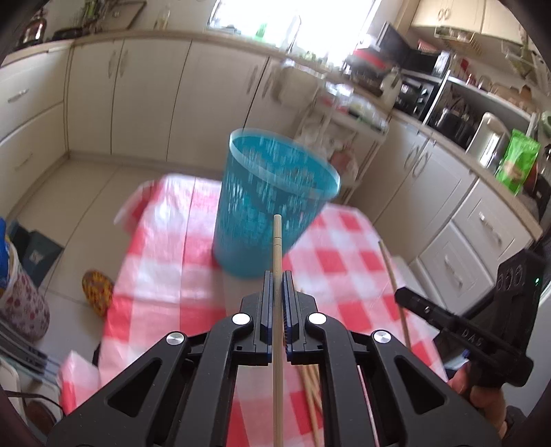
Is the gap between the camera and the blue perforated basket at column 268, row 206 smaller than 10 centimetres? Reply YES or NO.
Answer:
NO.
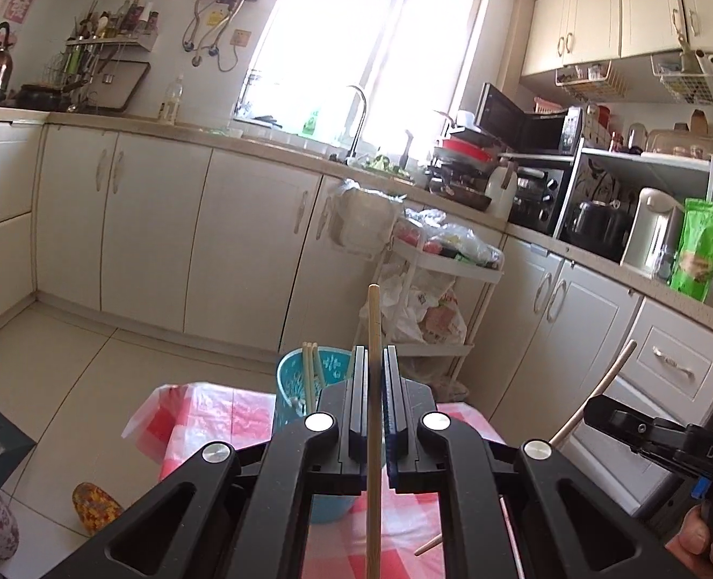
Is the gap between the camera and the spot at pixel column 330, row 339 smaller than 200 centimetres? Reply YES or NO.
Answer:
YES.
